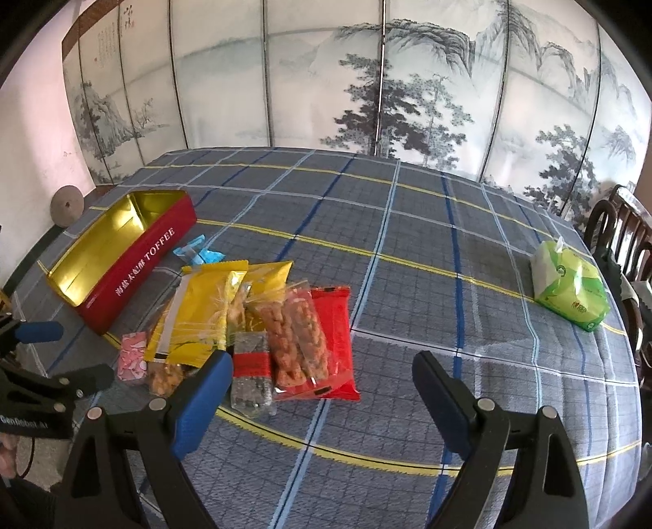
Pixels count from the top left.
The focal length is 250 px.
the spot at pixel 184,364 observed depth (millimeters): 153
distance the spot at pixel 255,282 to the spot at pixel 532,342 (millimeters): 307
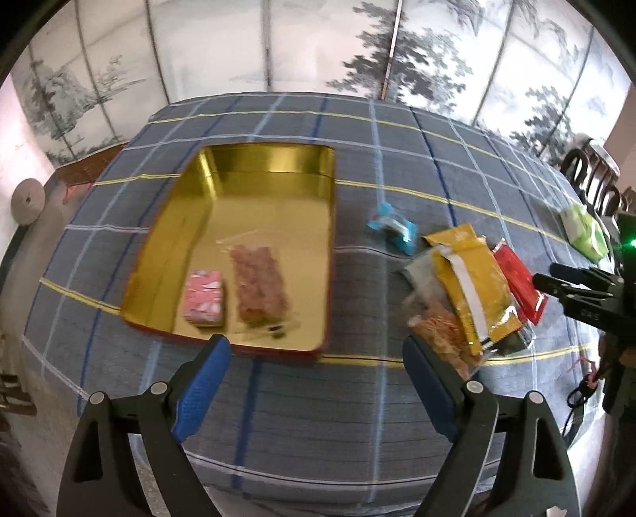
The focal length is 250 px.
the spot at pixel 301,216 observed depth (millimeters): 272
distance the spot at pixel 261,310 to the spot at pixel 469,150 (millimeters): 503
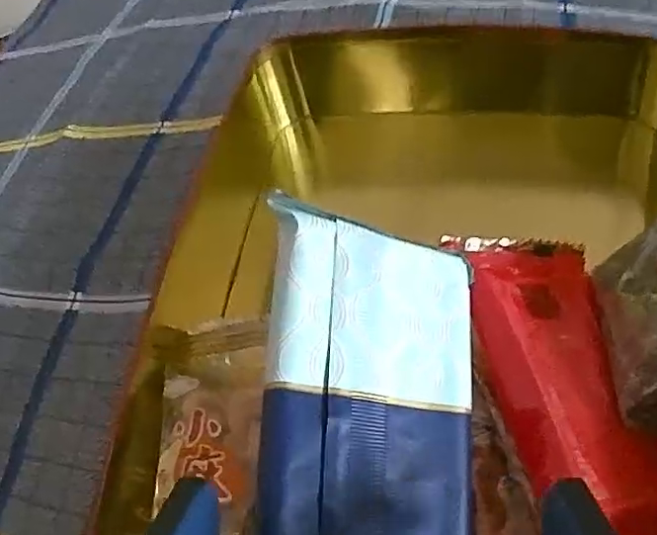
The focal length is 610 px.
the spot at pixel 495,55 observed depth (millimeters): 235
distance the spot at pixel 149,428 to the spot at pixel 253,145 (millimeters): 127
